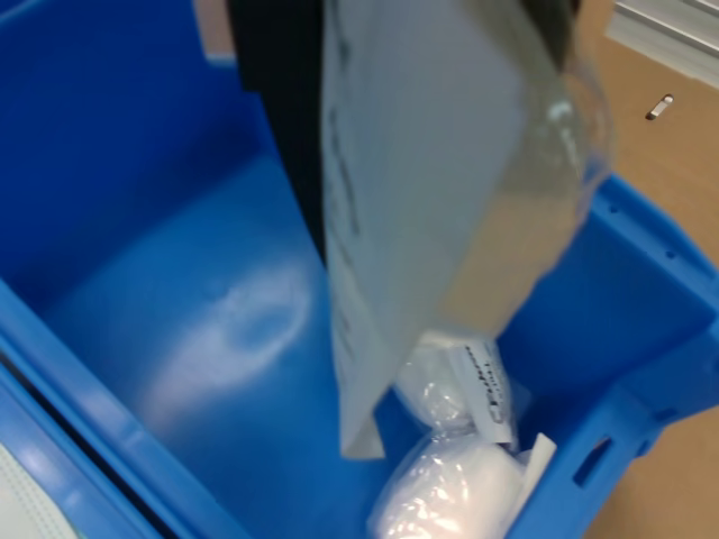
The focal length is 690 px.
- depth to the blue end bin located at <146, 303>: 29.5 centimetres
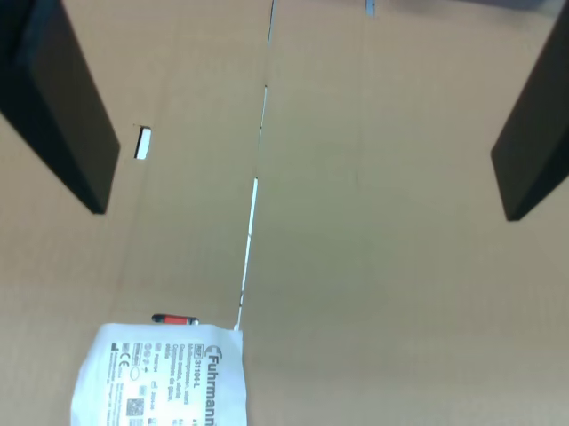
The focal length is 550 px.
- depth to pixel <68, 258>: 34.1 centimetres
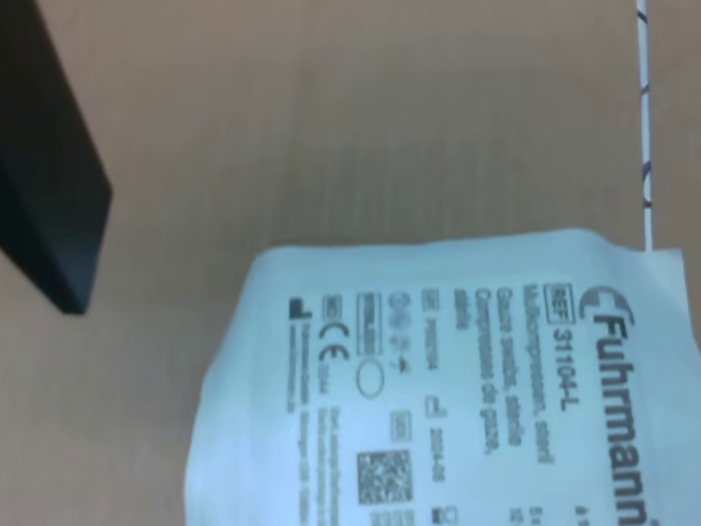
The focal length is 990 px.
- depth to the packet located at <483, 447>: 15.4 centimetres
